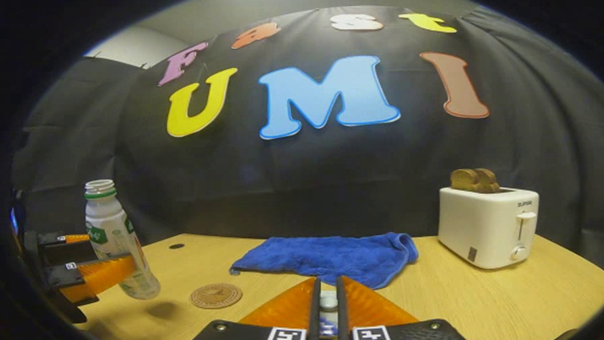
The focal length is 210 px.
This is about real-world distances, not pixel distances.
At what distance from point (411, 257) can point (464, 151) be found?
31.8cm

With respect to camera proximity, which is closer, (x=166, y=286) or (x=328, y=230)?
(x=166, y=286)

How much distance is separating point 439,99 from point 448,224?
339mm

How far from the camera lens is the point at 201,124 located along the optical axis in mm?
605

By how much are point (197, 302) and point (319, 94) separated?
1.777 ft

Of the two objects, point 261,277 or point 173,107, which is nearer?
point 261,277

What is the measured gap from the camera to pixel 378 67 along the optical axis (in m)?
0.43

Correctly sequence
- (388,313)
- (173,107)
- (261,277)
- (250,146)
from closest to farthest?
(388,313), (261,277), (250,146), (173,107)

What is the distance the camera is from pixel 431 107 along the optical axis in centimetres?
39.2

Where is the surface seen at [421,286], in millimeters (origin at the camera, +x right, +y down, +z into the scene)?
(176, 182, 210)

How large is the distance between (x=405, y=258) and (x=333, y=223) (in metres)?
0.22

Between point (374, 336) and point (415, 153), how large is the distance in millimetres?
446

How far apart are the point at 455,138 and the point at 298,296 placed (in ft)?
1.63

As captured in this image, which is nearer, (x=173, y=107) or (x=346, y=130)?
(x=346, y=130)

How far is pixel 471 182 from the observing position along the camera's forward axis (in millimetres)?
270

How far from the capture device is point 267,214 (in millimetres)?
535

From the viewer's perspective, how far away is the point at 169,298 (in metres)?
0.22

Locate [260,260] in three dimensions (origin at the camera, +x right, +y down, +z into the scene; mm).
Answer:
(-84, 196, 358)

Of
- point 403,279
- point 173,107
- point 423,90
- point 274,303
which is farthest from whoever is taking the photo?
point 173,107

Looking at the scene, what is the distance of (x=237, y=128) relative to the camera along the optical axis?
549mm

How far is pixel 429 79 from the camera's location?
1.269 ft

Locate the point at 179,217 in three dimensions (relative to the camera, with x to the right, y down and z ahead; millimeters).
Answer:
(-484, 178, 670)

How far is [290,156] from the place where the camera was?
50.1 centimetres
